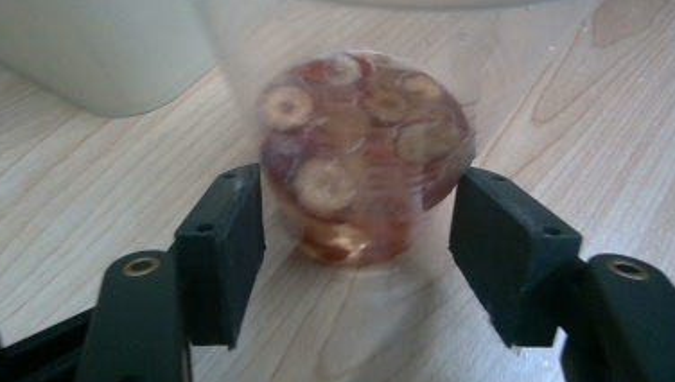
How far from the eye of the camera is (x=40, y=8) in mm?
104

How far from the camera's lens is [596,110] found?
15.1 centimetres

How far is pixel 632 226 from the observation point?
0.126 meters

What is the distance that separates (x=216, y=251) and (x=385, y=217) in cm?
3.8

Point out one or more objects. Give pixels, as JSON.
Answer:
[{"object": "clear cup", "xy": [365, 160]}]

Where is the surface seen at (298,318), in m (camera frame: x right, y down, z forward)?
(-0.011, 0.036, 0.109)

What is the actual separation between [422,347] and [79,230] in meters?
0.110

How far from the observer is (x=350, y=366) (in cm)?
10.4

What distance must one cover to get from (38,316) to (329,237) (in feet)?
0.289

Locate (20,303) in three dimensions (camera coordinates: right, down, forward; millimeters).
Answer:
(-92, 33, 109)

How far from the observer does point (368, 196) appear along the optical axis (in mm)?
86

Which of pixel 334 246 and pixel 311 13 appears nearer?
pixel 334 246

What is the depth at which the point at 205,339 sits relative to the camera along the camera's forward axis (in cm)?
7.1

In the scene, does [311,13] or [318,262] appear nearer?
[318,262]

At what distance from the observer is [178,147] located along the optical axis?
13.8cm

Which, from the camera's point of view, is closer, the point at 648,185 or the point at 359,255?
the point at 359,255

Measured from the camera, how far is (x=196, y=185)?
13.0 centimetres

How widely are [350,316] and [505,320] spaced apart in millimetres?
46
